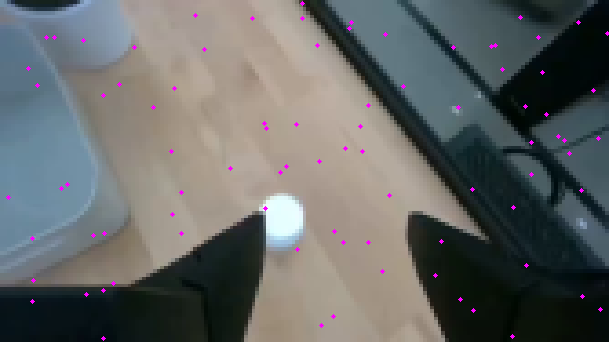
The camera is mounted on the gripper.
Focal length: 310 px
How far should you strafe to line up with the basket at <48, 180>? 25.7 centimeters to the left or so.
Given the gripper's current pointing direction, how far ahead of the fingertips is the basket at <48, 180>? Approx. 17.2 centimeters.
